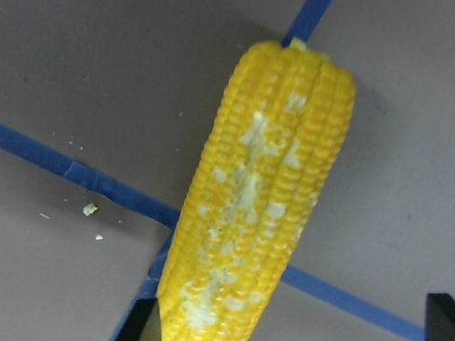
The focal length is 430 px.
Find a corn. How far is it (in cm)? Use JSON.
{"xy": [281, 124], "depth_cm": 15.5}
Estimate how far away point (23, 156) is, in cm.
19.2
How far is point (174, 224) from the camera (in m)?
0.208
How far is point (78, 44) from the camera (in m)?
0.186
